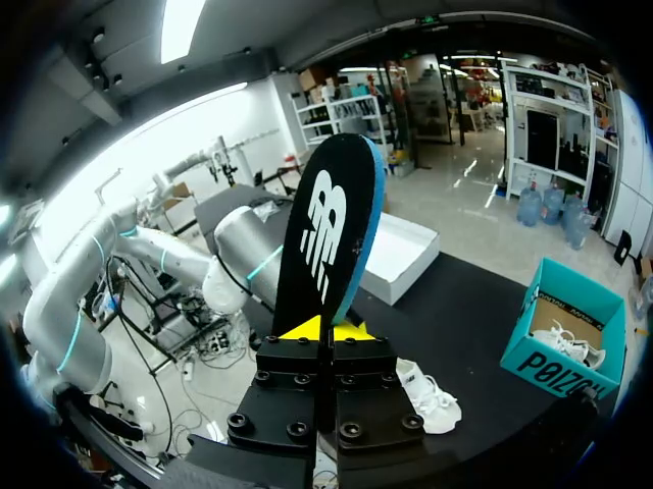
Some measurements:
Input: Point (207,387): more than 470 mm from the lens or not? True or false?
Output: True.
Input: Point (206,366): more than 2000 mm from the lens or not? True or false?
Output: False.
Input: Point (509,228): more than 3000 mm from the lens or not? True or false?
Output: False.
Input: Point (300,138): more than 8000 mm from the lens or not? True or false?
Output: False.
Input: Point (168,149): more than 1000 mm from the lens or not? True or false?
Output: True.
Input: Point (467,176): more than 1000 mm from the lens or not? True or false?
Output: True.
